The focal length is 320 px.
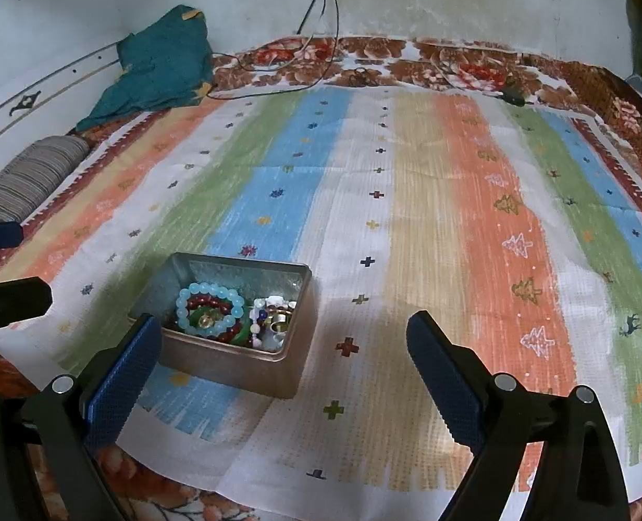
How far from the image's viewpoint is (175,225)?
16.19 inches

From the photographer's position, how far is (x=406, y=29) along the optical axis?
836 mm

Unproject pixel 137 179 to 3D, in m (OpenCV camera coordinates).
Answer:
(-0.343, -0.149, 0.518)

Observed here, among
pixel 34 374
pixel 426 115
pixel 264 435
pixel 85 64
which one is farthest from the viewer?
pixel 85 64

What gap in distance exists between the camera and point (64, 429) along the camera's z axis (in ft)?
0.15

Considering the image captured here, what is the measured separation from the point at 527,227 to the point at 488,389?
37.4 cm

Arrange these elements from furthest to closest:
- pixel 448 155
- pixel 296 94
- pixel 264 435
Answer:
1. pixel 296 94
2. pixel 448 155
3. pixel 264 435

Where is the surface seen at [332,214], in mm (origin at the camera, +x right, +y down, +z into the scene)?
(15, -59, 405)

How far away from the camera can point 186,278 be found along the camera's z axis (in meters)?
0.31

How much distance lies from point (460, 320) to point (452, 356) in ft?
0.73

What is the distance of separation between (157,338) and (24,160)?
879mm

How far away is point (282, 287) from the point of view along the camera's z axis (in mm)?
292

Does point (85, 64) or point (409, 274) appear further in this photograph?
point (85, 64)

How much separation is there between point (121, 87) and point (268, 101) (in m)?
0.55

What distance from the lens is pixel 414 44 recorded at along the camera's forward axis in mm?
816

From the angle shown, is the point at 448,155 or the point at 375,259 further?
the point at 448,155

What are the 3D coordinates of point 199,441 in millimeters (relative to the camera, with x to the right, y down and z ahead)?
(-86, 138, 201)

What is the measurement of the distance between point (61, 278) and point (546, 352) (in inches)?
23.38

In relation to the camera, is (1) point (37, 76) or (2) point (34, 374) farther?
(1) point (37, 76)

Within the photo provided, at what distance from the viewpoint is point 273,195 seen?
1.472 ft

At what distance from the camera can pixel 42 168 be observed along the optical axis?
0.54 metres

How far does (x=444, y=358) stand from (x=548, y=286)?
0.999 ft

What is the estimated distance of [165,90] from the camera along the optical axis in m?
0.80
